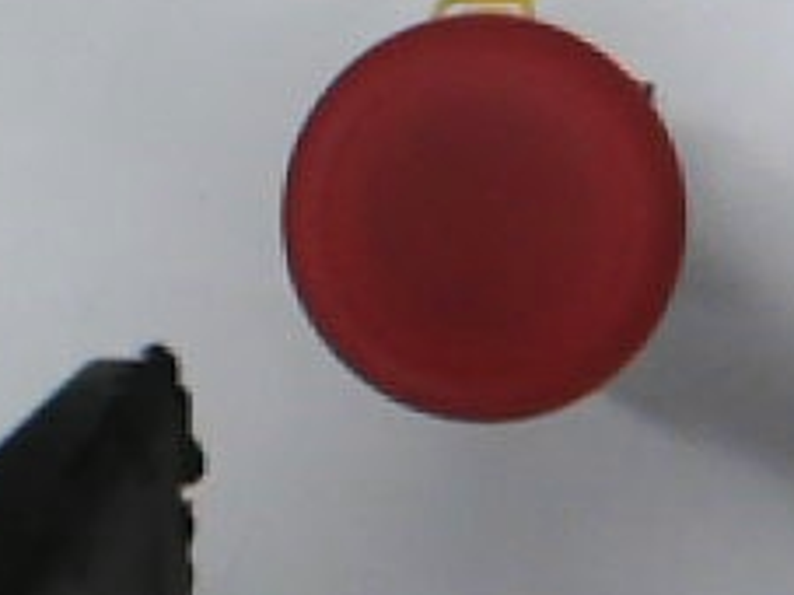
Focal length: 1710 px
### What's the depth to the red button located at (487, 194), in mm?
about 159 mm

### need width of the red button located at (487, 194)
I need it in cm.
about 4 cm

